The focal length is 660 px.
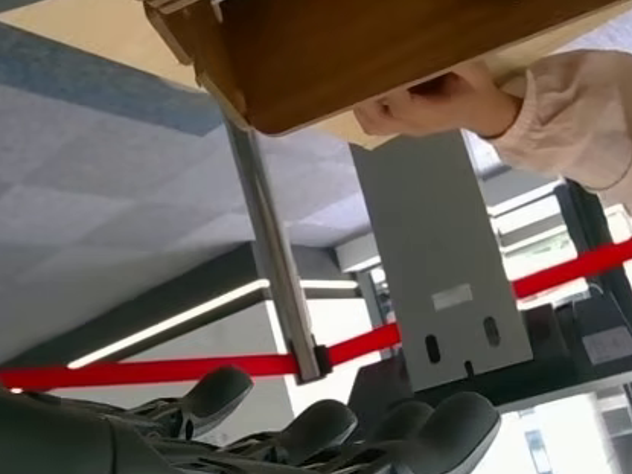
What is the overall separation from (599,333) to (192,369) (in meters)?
0.703

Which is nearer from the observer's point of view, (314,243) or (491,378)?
(491,378)

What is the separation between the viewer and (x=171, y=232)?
2906 millimetres

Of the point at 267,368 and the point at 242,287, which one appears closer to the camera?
the point at 267,368

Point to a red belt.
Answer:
[175, 366]

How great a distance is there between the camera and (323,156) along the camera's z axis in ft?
8.418

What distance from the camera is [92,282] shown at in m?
3.278

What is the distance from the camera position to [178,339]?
3522 millimetres

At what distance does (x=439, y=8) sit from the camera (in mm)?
217

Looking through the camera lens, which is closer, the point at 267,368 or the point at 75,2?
the point at 75,2

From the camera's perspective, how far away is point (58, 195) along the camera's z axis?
2290 mm

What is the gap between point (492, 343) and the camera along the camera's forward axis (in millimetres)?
1027

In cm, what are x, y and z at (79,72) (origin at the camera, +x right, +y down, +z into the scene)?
(-58.9, -40.8, 166.2)

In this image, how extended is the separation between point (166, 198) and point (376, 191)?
5.056 ft

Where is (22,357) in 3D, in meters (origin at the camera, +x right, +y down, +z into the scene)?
(-1.903, 0.781, 4.185)

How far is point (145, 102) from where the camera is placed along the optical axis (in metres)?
1.880

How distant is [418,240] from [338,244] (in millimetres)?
2790

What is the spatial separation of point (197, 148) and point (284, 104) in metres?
2.045
